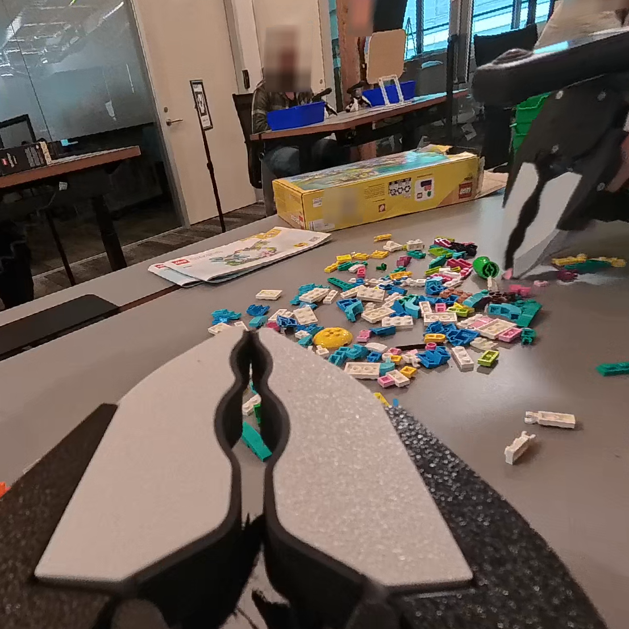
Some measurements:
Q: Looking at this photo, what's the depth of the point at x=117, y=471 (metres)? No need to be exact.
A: 0.07
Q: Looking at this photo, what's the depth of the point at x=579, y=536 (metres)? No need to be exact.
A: 0.19
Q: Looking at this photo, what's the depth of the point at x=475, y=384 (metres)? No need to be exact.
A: 0.30
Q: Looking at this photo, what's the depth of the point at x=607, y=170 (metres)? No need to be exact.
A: 0.38
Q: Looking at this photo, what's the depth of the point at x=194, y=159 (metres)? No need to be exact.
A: 4.36
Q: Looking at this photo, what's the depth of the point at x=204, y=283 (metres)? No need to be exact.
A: 0.55
